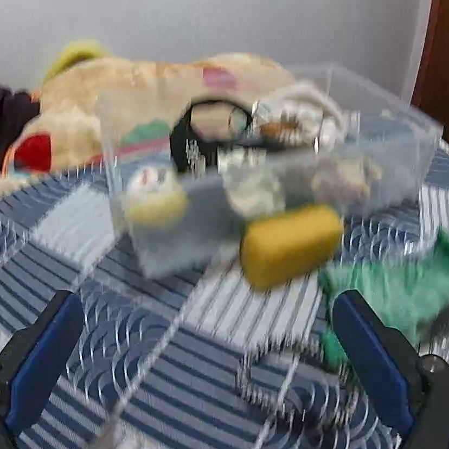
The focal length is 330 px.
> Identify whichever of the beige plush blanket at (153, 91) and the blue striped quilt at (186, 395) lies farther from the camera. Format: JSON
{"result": "beige plush blanket"}
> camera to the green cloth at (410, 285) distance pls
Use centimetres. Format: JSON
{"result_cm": 16.1}
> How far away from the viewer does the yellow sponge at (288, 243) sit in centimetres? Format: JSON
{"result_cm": 19.3}
